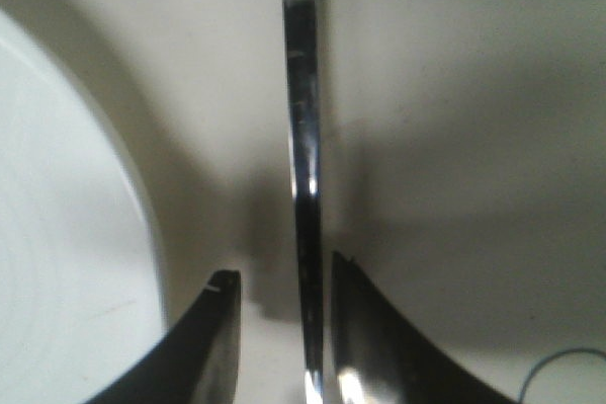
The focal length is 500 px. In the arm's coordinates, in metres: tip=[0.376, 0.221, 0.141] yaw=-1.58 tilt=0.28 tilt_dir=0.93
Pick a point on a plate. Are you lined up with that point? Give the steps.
Plate: pixel (61, 308)
Going straight down, the gripper lands at: (304, 277)
Offset right in the image ≈ -0.071 m
Offset up in the image ≈ -0.012 m
Image right, in the arm's axes = (cos(yaw), sin(yaw)) = (cos(-1.58), sin(-1.58)) = (-0.009, -1.000)
Image up, in the arm's axes = (-sin(yaw), cos(yaw)) = (1.000, -0.009)
Move = offset right × image right + offset up × image up = -0.071 × (-0.009, -1.000) + (-0.012) × (1.000, -0.009) = (-0.011, 0.071) m
New position = tip + move = (0.376, 0.221) + (-0.011, 0.071) = (0.365, 0.292) m
Distance to move = √((-0.011)² + 0.071²) = 0.072 m
Lined up (within 0.02 m)? 0.072 ≥ 0.02, so no
